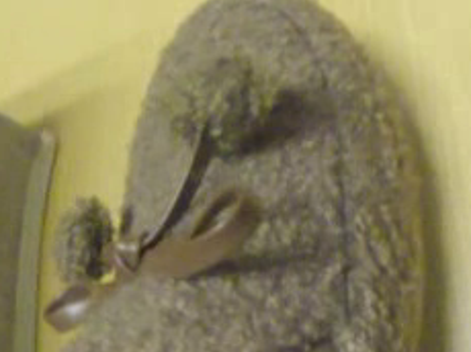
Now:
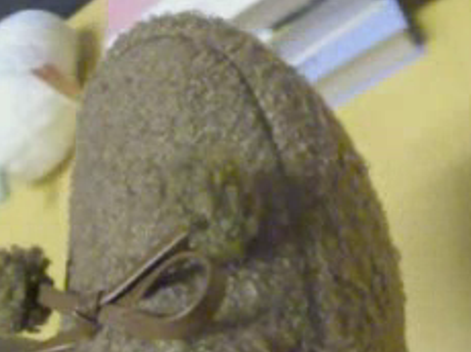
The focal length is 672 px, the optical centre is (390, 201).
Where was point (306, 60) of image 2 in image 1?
out of view
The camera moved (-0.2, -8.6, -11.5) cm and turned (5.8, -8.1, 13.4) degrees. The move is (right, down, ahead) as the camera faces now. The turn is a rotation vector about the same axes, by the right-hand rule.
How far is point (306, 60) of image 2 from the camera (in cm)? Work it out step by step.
Match in image 1: out of view, so can't triangulate
Depth by eye ≈ 41.0 cm
